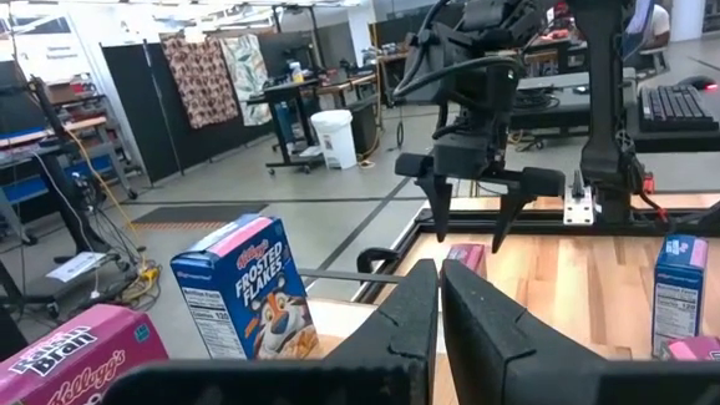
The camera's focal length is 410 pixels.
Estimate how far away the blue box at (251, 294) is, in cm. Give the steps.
True size: about 8.1 cm
Edge pixels: (192, 315), (299, 277)
Apparent size = sqrt((299 - 192)^2 + (315 - 277)^2) = 114 px
Depth = focal length * true size / apparent size = 410 * 8.1 / 114 = 29.1 cm
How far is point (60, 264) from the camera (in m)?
2.911
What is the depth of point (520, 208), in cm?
43.7
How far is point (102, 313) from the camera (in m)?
0.207
